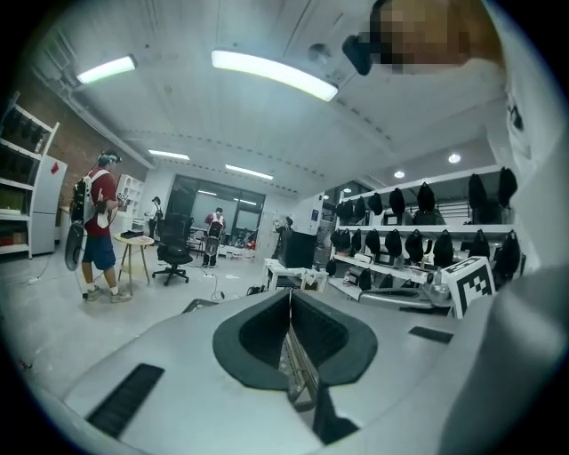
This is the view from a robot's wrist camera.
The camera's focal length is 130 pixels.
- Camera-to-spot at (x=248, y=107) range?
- about 155 cm
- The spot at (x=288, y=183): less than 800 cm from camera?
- yes
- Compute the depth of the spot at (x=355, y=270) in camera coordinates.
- about 161 cm
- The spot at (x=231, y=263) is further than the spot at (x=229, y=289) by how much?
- about 150 cm
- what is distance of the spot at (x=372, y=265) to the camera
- about 124 cm
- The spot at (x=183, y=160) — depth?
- about 350 cm
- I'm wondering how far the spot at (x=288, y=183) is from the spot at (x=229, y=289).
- about 349 cm
